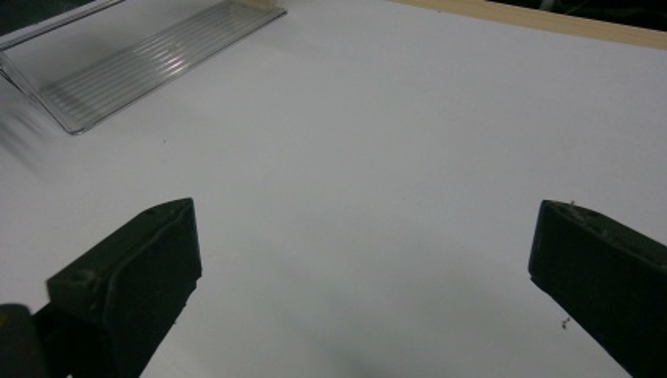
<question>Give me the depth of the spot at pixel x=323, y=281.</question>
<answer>about 17 centimeters</answer>
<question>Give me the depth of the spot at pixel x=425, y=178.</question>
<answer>about 21 centimeters</answer>
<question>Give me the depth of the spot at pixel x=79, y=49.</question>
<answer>about 36 centimeters</answer>
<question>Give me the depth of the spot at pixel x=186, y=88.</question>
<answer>about 29 centimeters</answer>
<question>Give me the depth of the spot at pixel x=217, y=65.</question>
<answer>about 32 centimeters</answer>
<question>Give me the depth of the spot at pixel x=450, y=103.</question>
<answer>about 25 centimeters</answer>
